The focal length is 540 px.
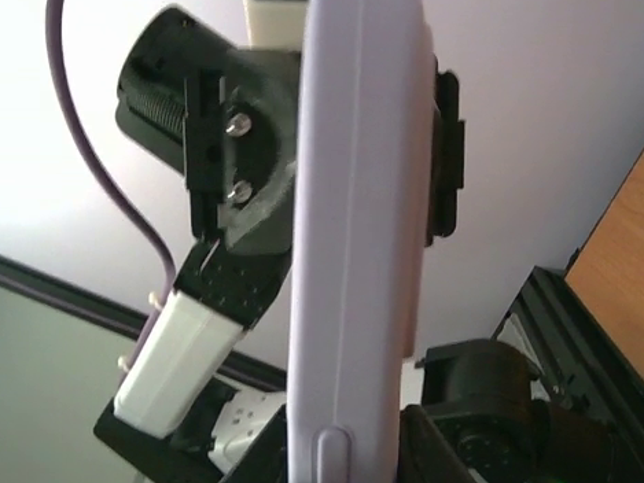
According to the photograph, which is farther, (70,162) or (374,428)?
(70,162)

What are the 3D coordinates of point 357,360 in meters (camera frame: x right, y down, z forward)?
(0.004, 0.013, 0.060)

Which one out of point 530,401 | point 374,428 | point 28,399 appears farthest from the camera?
point 28,399

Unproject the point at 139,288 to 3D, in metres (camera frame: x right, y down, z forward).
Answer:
(-0.242, 0.063, 0.726)

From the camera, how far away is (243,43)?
59.6 centimetres

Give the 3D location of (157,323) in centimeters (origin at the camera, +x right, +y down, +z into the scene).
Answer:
(-10.5, 5.2, 34.9)

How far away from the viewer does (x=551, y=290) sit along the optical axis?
59.3cm

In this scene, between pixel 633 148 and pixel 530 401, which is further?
pixel 633 148

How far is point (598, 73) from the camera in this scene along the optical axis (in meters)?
0.579

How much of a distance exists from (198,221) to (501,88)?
1.624ft

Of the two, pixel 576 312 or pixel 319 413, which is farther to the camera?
pixel 576 312

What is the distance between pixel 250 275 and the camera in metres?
0.310

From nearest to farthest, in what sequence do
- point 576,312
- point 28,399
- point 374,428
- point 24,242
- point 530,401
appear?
point 374,428, point 530,401, point 576,312, point 24,242, point 28,399

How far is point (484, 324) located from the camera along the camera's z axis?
0.705 meters

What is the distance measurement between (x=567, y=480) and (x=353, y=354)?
14.97 inches

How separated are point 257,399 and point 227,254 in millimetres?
197

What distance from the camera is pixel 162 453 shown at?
0.406 metres

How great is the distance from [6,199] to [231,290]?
0.526 m

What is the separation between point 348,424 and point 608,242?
21.22 inches

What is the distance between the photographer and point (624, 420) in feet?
1.279

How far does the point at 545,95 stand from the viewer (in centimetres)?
59.5

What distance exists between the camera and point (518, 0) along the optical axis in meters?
0.566

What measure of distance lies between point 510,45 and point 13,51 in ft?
1.857
